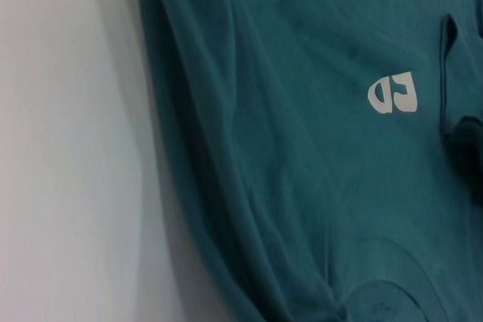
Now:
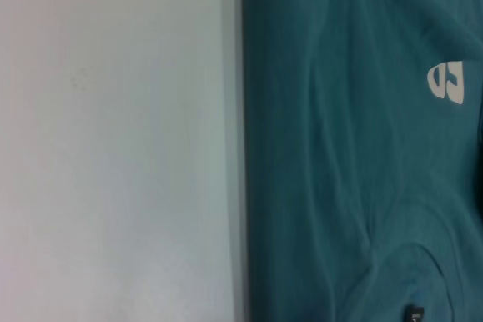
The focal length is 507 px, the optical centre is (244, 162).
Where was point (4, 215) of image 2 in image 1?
out of view
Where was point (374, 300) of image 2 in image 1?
out of view
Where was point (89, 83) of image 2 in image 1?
out of view
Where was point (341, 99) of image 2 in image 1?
[256, 255]
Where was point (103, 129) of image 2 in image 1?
out of view
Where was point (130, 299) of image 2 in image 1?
out of view
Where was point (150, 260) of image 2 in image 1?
out of view
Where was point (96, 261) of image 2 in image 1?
out of view
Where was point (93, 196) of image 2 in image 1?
out of view
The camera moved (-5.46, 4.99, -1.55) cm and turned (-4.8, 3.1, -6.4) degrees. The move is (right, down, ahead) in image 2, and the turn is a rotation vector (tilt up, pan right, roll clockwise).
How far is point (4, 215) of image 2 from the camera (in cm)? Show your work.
Match in image 1: out of view, so can't triangulate
Depth ≈ 12.3 cm
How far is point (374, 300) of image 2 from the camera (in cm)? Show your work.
Match in image 1: out of view, so can't triangulate
Depth ≈ 26.0 cm
